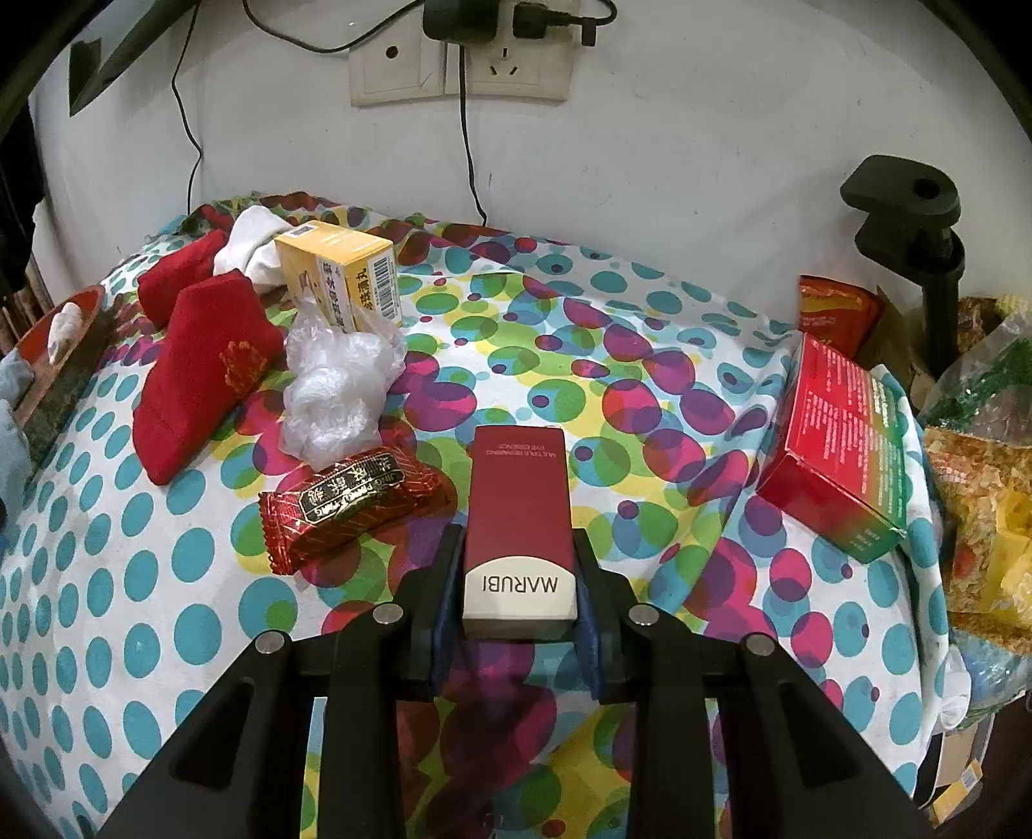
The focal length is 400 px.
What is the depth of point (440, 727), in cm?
8.9
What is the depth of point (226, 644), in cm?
9.5
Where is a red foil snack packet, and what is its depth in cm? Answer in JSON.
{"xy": [381, 485], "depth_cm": 12.1}
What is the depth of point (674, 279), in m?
0.249
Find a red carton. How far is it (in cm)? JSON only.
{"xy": [521, 590], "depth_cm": 9.2}
